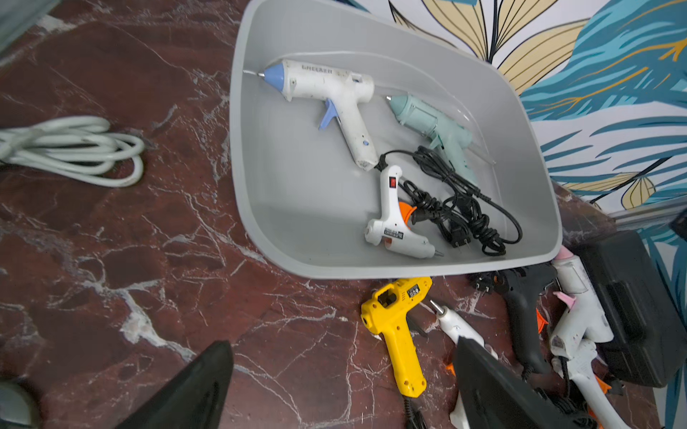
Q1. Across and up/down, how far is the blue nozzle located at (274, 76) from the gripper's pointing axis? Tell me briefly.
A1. Go 89 mm left and 96 mm up.

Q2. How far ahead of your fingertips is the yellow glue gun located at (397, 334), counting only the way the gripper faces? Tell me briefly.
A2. About 132 mm, forward only.

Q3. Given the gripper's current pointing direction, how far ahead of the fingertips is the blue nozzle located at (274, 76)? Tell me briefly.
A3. 291 mm in the pointing direction.

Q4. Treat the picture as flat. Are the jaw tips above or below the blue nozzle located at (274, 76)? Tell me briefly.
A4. The jaw tips appear below the blue nozzle located at (274, 76) in the picture.

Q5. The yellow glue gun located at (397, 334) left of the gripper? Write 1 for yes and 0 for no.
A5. 0

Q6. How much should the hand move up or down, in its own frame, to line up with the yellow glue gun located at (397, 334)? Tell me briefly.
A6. Move 162 mm down.

